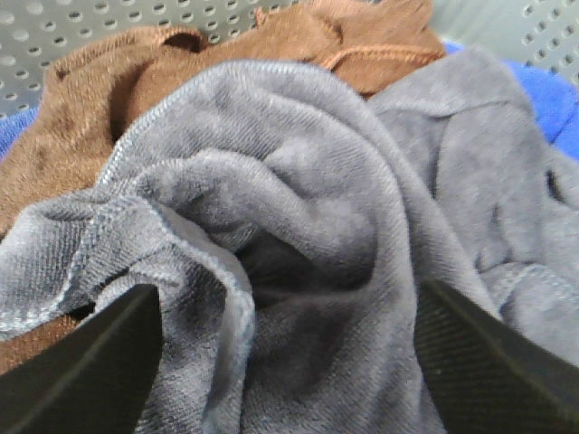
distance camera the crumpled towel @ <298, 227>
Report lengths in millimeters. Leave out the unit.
158
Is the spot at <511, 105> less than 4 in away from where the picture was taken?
no
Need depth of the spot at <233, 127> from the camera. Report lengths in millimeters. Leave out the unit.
168
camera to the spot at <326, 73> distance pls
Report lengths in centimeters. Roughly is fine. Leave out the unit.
17
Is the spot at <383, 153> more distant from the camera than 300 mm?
no
